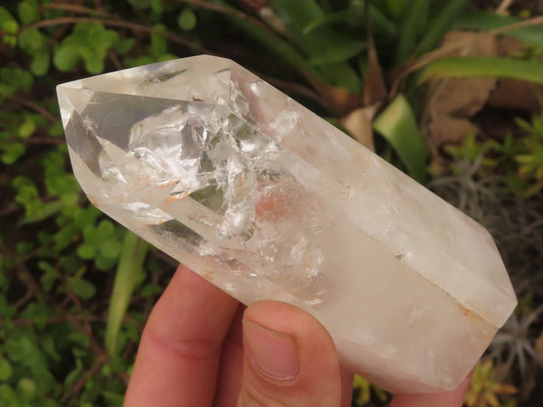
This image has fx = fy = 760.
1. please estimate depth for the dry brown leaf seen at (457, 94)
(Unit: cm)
35.1 centimeters.
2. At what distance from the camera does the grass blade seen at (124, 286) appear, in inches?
11.3 inches.
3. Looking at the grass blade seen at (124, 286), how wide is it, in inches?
0.3 inches.
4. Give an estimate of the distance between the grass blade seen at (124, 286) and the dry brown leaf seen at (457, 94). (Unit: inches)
6.9 inches.
